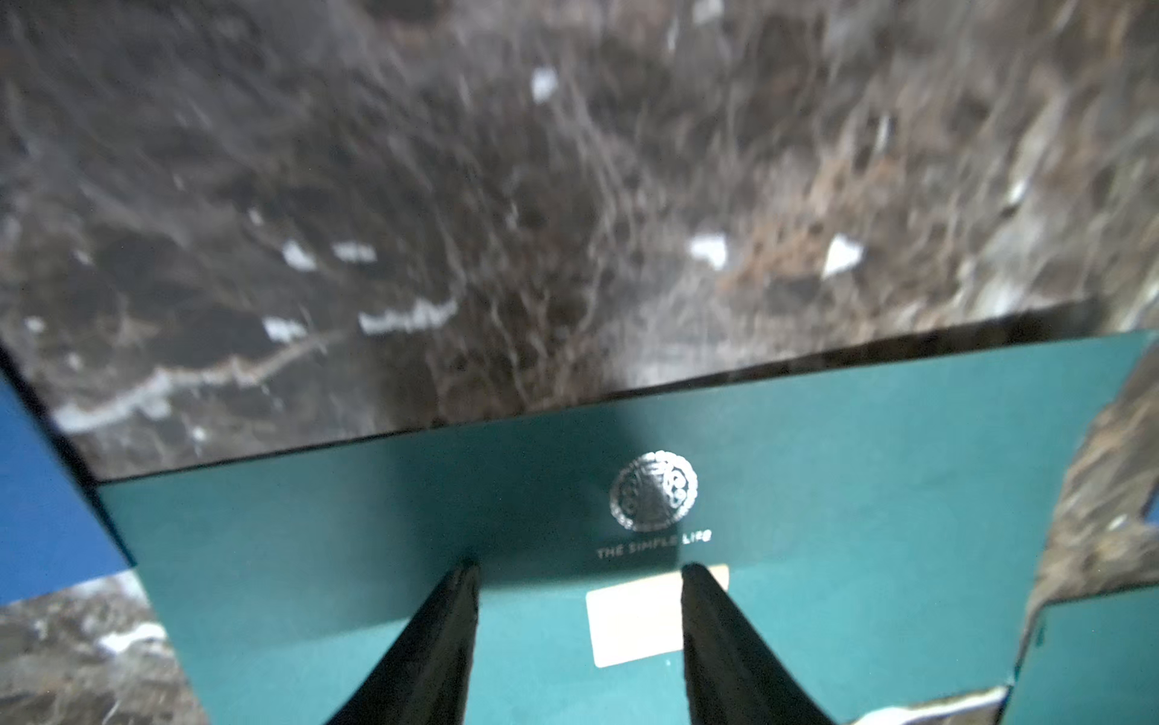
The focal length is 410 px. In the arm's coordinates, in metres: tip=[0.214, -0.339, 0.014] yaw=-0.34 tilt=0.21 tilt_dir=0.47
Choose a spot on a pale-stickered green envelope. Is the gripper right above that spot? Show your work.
Pale-stickered green envelope: pixel (877, 470)
Going straight down, the gripper lands at: (567, 571)
Offset right in the image ~ 0.076 m
Offset up in the image ~ 0.021 m
Image right, in the arm's axes = (cos(yaw), sin(yaw)) = (cos(-0.34), sin(-0.34)) = (0.943, -0.333)
Image up, in the arm's axes = (-sin(yaw), cos(yaw)) = (0.333, 0.943)
Move = offset right * image right + offset up * image up = 0.076 * (0.943, -0.333) + 0.021 * (0.333, 0.943) = (0.079, -0.006) m
Goal = tip + move = (0.214, -0.339) + (0.079, -0.006) = (0.293, -0.345) m
Distance to move = sqrt(0.079**2 + (-0.006)**2) = 0.079 m
Lined up (within 0.02 m)? 0.079 >= 0.02, so no
